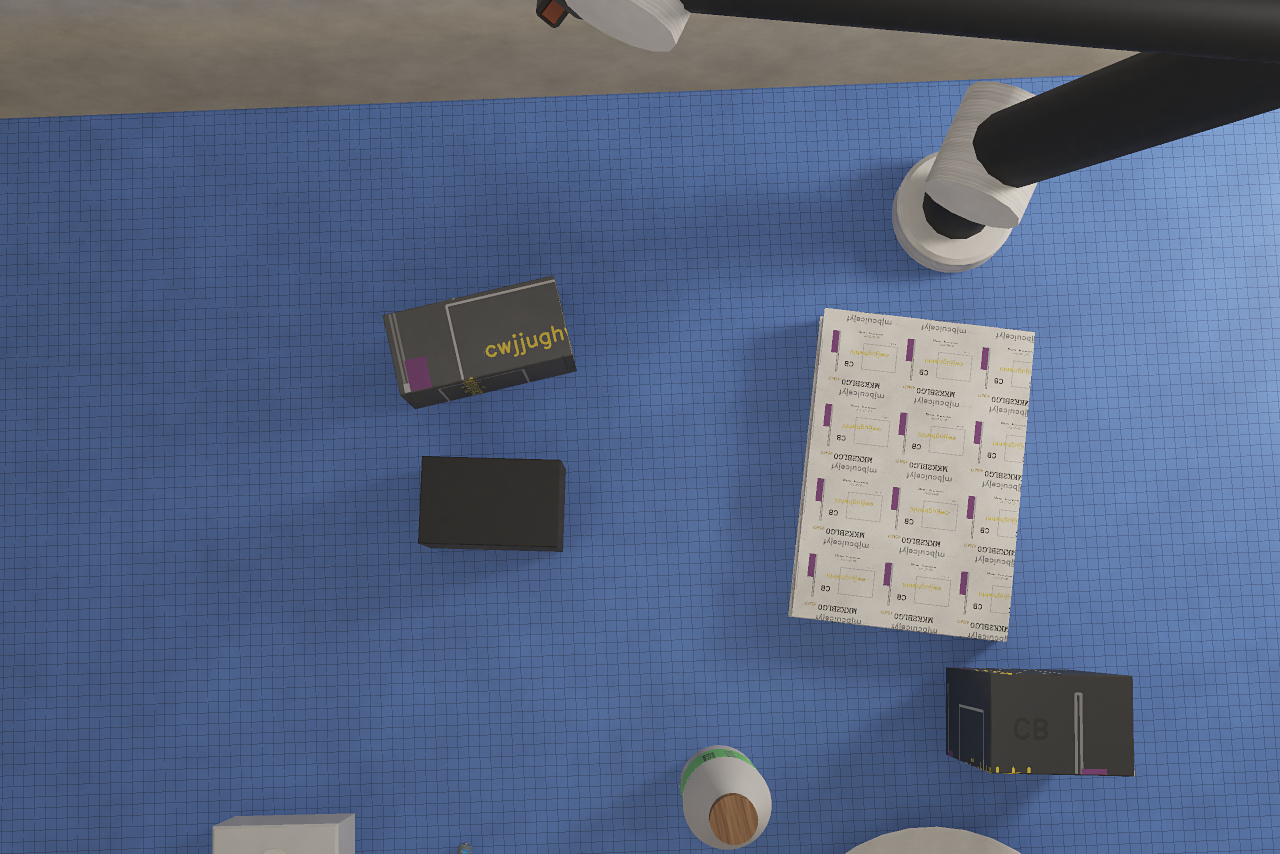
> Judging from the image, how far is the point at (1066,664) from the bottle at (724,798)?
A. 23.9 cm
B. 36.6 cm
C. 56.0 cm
B.
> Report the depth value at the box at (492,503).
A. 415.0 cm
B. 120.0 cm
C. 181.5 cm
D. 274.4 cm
B.
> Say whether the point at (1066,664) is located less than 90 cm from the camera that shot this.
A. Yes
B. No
B.
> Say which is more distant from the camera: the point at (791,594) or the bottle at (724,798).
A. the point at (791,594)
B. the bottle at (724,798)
A.
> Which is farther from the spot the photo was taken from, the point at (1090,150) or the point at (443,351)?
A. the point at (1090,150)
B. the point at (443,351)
B.
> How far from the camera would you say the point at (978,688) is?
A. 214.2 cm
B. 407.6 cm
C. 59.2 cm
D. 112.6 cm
D.
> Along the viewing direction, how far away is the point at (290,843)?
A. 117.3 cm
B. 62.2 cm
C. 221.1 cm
A.
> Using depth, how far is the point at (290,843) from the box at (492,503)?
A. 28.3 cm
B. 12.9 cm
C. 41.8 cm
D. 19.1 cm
A.
